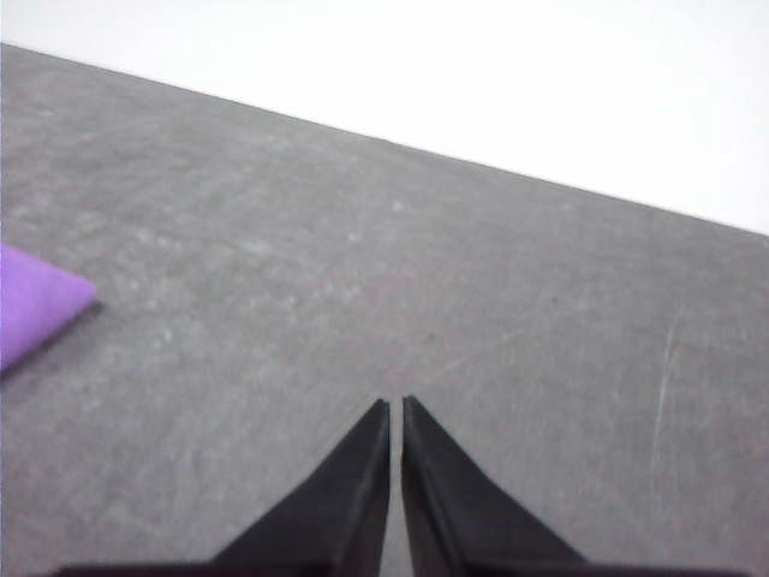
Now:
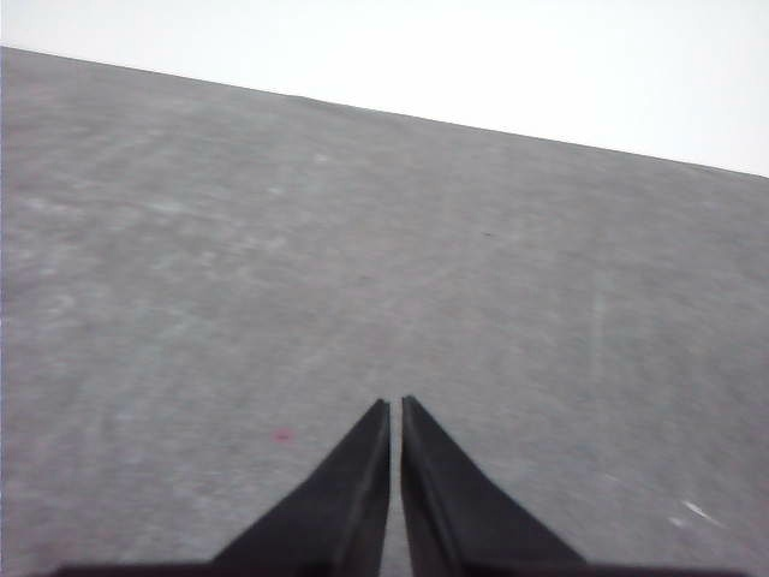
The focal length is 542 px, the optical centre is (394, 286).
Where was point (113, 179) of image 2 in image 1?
[211, 216]
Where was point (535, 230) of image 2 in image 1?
[602, 299]
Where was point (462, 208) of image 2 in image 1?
[530, 269]
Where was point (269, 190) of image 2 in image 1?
[349, 236]
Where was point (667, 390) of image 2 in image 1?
[724, 488]
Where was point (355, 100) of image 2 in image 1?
[434, 146]
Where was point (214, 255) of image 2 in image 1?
[296, 300]
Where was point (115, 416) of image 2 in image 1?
[204, 453]
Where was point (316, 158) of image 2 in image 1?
[394, 205]
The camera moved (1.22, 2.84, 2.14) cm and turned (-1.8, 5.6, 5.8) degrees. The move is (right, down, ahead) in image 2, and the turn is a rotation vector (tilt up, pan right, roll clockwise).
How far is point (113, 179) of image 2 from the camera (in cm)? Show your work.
Match in image 1: (211, 216)
Lens distortion: small
With the camera's turn undone = (211, 216) rotated by (1.8, -5.6, -5.8) degrees = (142, 218)
Parallax in y = 218 - 179 = 39 px
Pixels from centre = 218 - 286 = -68 px
Depth = (focal length × move down - pixels from centre × move ahead) / parallax = (542 × 2.84 - (-68) × 2.14) / 39 = (1539.28 - (-145.52)) / 39 = 1684.8 / 39 = 43.2 cm
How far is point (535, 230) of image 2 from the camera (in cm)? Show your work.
Match in image 1: (602, 299)
Lens distortion: small
With the camera's turn undone = (602, 299) rotated by (1.8, -5.6, -5.8) degrees = (543, 264)
Parallax in y = 264 - 230 = 34 px
Pixels from centre = 264 - 286 = -22 px
Depth = (focal length × move down - pixels from centre × move ahead) / parallax = (542 × 2.84 - (-22) × 2.14) / 34 = (1539.28 - (-47.08)) / 34 = 1586.36 / 34 = 46.7 cm
